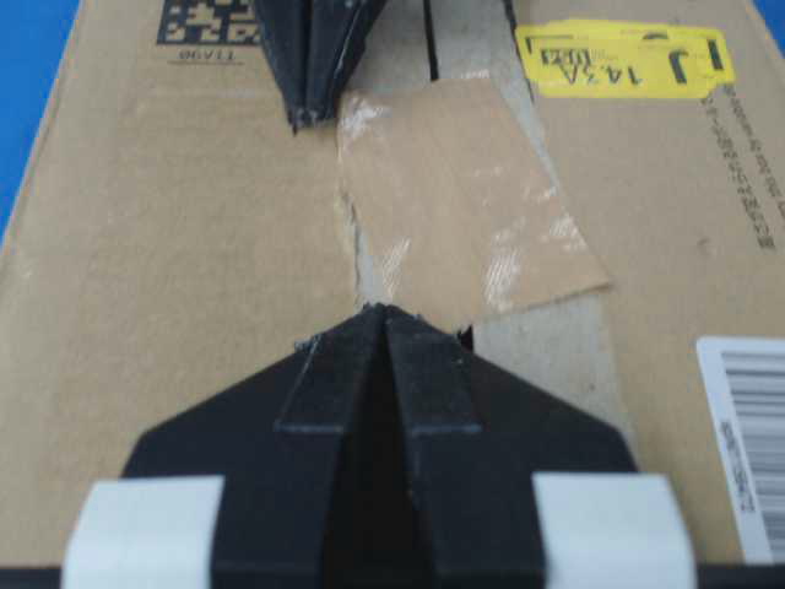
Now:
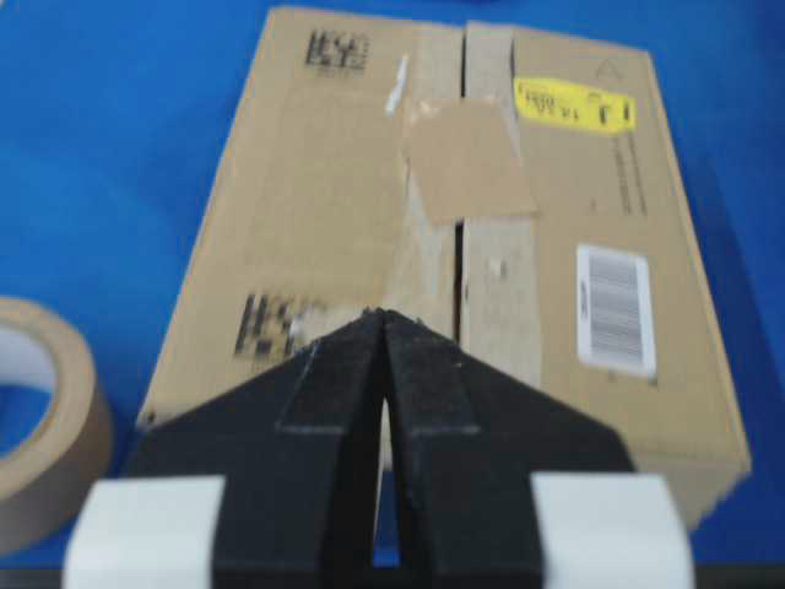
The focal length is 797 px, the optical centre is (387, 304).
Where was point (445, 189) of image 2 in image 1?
[427, 271]
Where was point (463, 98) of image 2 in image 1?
[435, 80]
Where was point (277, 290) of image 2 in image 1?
hidden
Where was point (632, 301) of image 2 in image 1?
out of view
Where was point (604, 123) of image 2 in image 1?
[682, 82]
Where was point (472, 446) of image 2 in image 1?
on the gripper
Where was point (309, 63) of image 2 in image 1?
[164, 42]
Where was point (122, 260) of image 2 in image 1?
out of view
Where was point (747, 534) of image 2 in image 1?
out of view
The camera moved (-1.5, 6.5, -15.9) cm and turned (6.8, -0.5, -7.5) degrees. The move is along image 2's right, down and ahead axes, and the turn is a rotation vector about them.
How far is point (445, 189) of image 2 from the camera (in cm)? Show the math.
Match in image 1: (427, 271)
Lens distortion: small
With the camera's turn undone = (427, 271) rotated by (-6.8, 0.5, 7.5) degrees = (432, 371)
Disparity in y = 371 − 189 = 182 px
Pixels from centre = 371 − 304 = 67 px
Depth = (focal length × move down − pixels from centre × move ahead) / disparity = (797 × 6.5 − 67 × (-15.9)) / 182 = (5180.5 − (-1065.3)) / 182 = 6245.8 / 182 = 34.3 cm
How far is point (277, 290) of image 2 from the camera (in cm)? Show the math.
Match in image 1: hidden, so can't triangulate
Depth ≈ 30.2 cm
